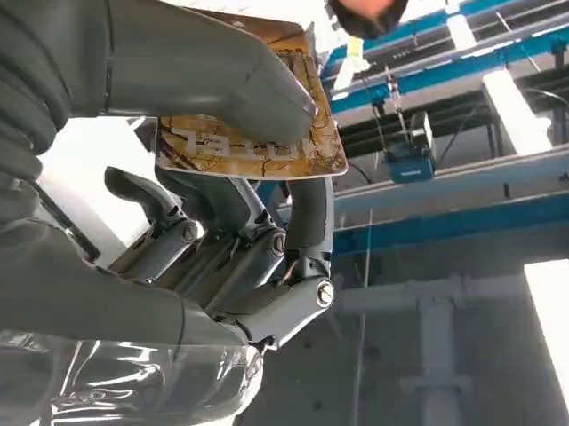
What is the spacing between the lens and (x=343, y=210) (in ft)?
9.118

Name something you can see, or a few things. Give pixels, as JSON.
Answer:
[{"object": "brown patterned card", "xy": [250, 143]}]

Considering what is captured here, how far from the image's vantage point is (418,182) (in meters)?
2.475

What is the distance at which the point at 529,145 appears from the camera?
2390 mm

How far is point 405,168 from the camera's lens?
7.612 ft

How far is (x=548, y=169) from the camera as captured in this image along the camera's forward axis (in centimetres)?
222.9

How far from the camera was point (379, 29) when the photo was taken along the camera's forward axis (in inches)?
32.32

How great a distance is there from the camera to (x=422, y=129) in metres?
2.197
